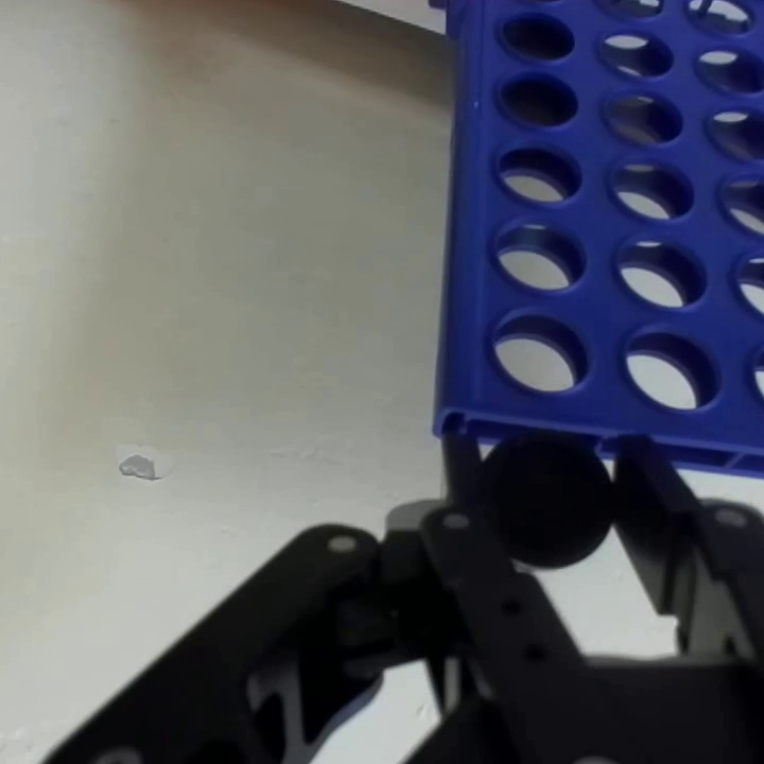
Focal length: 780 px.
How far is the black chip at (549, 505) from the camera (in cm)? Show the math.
Physical span ≈ 2.9 cm
Edges: (539, 433), (559, 567)
Apparent span = √((559 − 539)² + (567 − 433)²) = 135 px
Depth = focal length × physical span ÷ apparent span = 780 × 2.9 ÷ 135 = 16.8 cm
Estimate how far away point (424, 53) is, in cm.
43.0
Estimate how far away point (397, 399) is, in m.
0.33
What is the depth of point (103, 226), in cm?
32.1
